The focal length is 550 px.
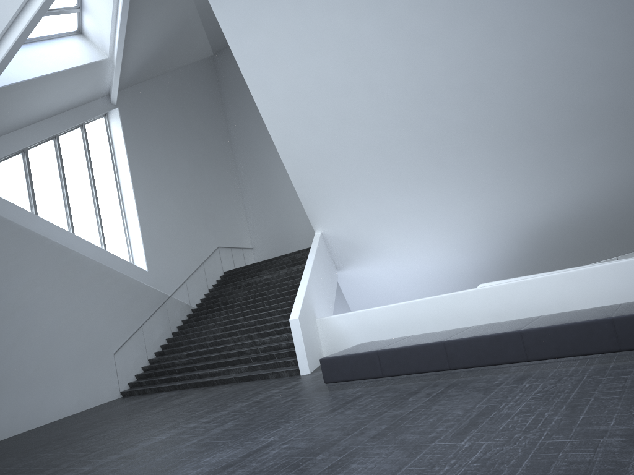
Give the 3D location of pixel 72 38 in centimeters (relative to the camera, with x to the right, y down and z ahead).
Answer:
(-692, -563, 1552)

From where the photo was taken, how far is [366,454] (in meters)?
5.34

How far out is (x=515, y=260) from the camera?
1559 cm

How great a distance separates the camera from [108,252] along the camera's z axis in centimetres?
1692

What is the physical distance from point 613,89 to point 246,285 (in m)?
13.8

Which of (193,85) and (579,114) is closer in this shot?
(579,114)

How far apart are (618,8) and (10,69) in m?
12.7

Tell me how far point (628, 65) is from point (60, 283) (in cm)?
1414

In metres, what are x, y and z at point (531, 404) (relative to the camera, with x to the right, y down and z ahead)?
(2.29, 1.78, 5.86)

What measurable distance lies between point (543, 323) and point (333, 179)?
8785 millimetres

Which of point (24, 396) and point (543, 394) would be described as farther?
point (24, 396)

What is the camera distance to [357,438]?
19.7ft

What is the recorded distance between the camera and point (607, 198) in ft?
41.0

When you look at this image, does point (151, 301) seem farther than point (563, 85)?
Yes

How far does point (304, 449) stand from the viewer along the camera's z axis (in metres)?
5.98

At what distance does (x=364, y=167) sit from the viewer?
14.6 metres

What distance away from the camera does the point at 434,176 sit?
1395 cm

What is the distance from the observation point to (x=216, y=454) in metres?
6.61

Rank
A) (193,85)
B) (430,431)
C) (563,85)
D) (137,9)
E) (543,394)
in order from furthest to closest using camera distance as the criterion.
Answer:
(193,85)
(137,9)
(563,85)
(543,394)
(430,431)

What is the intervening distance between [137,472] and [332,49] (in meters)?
8.98

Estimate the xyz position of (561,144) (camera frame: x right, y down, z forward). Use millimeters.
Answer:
(5217, -1985, 11697)

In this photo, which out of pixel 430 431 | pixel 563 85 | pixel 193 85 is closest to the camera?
pixel 430 431

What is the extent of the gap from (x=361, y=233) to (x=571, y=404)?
11978mm
